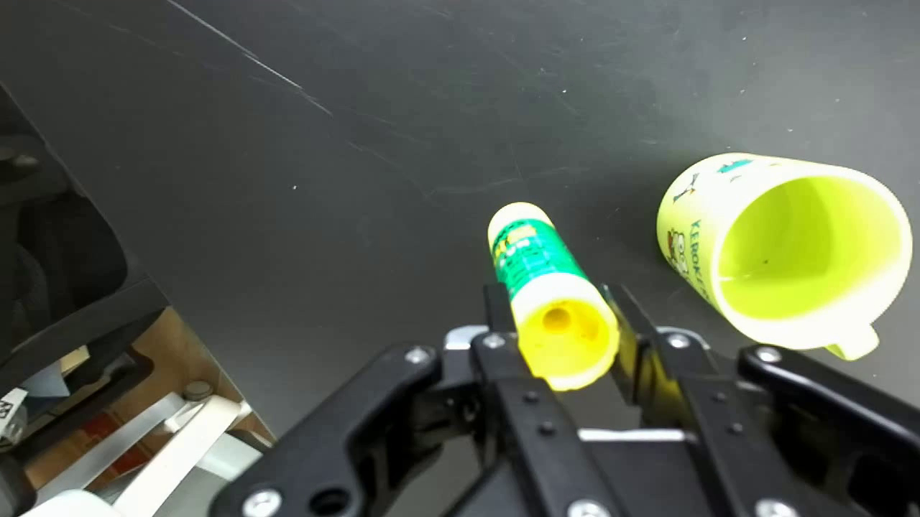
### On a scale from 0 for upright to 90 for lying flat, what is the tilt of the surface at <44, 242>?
about 11°

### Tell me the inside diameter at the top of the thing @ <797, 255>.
about 8cm

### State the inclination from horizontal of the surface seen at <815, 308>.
about 89°

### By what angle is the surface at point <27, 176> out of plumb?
about 3°

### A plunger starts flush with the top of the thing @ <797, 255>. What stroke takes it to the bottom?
about 9cm

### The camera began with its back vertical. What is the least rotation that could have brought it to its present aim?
about 74°

